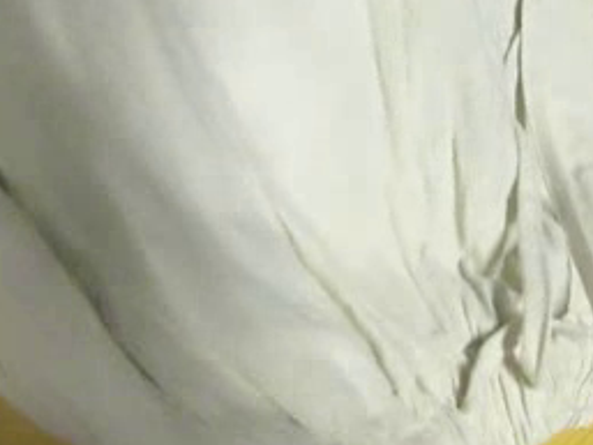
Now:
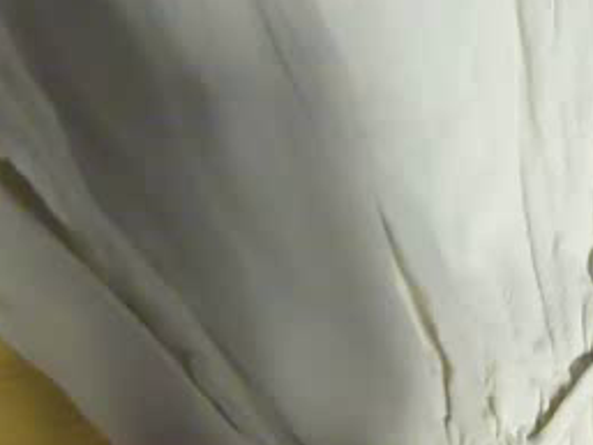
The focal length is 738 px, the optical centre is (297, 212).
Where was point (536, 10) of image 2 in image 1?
[393, 55]
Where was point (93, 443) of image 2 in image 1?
[30, 412]
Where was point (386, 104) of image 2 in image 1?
[272, 121]
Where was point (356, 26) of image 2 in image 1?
[245, 57]
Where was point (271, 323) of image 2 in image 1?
[185, 300]
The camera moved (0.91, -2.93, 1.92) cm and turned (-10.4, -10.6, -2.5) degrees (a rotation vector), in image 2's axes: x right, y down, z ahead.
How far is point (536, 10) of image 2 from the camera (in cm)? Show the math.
Match in image 1: (393, 55)
Lens distortion: too large to triangulate
Depth by eye ≈ 16.4 cm
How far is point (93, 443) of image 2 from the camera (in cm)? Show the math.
Match in image 1: (30, 412)
Lens distortion: too large to triangulate
Depth by eye ≈ 11.8 cm
